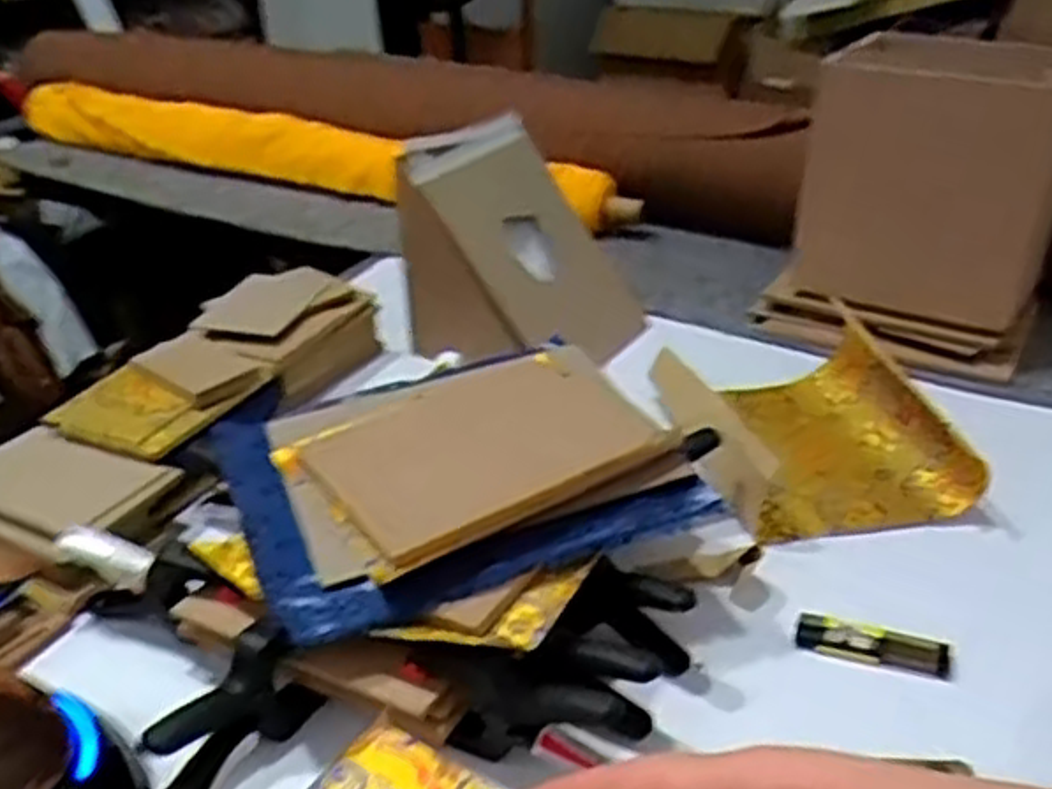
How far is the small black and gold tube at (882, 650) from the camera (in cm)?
57.7
